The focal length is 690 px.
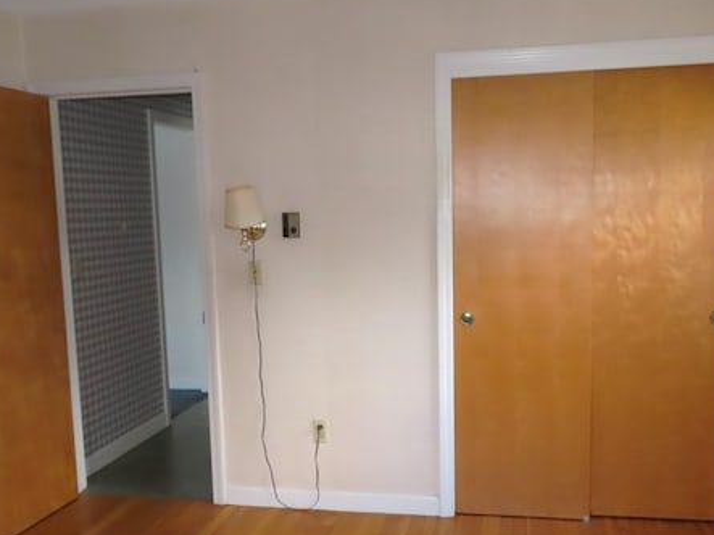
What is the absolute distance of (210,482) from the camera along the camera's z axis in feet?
12.2

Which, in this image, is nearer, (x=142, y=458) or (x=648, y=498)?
(x=648, y=498)

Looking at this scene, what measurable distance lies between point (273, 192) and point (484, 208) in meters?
0.97

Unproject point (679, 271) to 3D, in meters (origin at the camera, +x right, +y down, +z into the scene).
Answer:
(1.39, 0.02, 2.90)

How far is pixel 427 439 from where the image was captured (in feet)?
10.4

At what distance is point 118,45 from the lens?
133 inches

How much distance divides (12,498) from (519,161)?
2.71 m

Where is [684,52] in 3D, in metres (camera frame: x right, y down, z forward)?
(1.35, -0.88, 2.80)

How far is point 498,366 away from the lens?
3.08 metres

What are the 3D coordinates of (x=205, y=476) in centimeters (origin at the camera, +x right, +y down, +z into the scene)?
(-83, 116, 383)

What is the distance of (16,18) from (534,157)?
2550 millimetres

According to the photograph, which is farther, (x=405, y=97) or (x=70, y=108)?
(x=70, y=108)

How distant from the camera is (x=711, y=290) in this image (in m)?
2.88

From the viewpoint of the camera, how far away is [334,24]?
10.3ft

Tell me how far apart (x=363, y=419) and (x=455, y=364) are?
0.52 metres

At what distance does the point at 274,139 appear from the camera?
10.6ft

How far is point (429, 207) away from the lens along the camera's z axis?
121 inches

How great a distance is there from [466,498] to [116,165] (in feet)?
9.34

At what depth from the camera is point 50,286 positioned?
343 cm

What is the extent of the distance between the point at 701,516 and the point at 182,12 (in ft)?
10.8

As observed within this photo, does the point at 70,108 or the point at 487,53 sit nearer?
the point at 487,53
